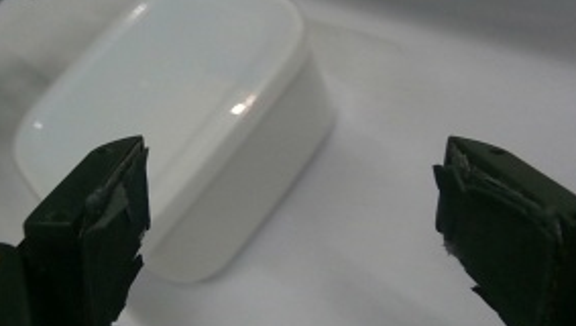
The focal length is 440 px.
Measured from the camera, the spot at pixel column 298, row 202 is 8.0 inches away.
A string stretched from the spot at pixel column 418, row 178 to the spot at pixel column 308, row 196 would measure 1.9 inches.
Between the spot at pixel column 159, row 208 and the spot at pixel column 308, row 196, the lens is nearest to the spot at pixel column 159, row 208.
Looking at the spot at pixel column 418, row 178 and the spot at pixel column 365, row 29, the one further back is the spot at pixel column 365, row 29.
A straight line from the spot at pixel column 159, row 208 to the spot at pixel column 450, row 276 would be 4.2 inches long.
